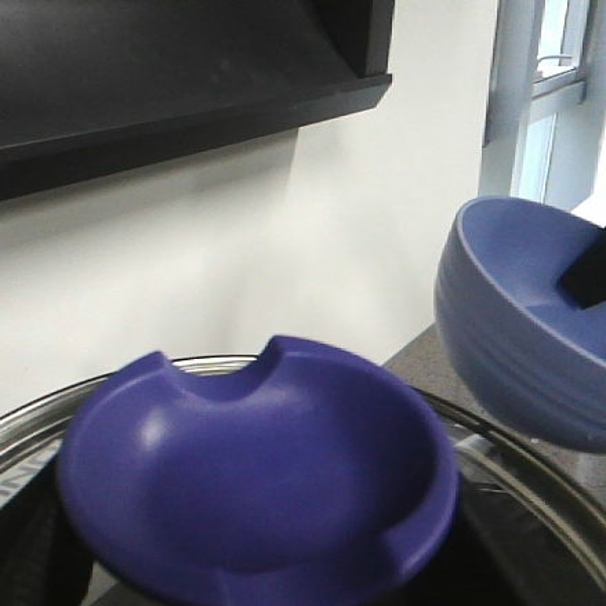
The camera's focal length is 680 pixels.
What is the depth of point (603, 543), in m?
0.16
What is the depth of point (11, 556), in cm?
9.2
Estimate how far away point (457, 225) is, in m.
0.31
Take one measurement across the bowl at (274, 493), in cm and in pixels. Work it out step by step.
Actual size: about 5.8 cm
Opposite edges: (68, 511), (451, 459)
Size in the image = sqrt((451 - 68)^2 + (511 - 459)^2) = 387 px
